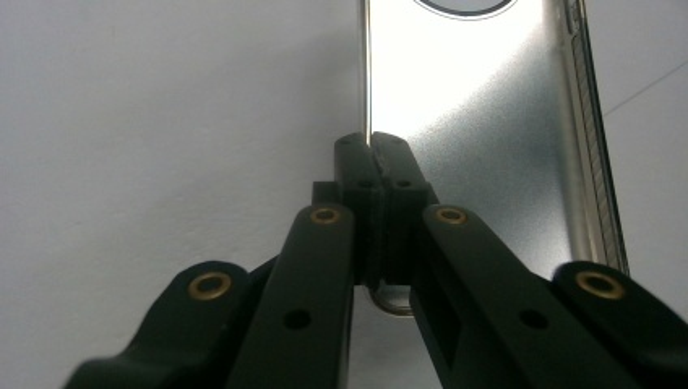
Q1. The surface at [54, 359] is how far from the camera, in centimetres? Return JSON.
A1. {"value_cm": 11.0}

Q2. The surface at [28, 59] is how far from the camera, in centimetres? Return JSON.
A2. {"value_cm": 14.5}

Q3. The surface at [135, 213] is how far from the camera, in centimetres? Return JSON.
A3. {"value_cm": 13.1}

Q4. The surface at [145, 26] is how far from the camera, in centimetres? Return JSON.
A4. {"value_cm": 16.1}

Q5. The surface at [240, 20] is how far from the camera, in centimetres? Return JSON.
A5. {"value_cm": 17.4}

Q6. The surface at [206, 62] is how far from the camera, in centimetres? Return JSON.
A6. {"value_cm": 16.1}

